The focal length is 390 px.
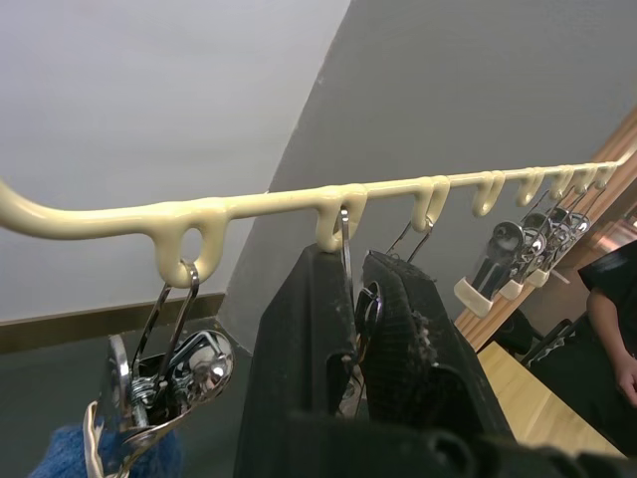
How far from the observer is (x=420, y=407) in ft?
0.218

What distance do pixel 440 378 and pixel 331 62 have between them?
0.936 metres

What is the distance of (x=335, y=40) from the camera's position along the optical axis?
87.6 cm

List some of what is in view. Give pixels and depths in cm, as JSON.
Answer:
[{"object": "metal clip", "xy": [372, 313], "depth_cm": 8.2}]

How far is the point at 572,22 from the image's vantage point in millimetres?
593

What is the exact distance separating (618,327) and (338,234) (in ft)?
3.661

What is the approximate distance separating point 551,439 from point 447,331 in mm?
485

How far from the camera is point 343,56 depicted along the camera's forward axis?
2.870ft

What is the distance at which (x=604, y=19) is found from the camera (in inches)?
22.31

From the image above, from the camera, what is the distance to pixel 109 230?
0.229ft

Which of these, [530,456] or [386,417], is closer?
[530,456]

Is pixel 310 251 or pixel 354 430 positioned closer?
pixel 354 430

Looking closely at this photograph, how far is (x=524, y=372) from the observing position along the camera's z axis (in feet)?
1.712

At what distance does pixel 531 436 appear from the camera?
0.431 m

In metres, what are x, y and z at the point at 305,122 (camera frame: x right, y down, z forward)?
(-0.032, -0.293, 0.986)

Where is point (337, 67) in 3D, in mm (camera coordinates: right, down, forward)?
(46, -393, 890)

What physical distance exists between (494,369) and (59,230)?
54.9 centimetres
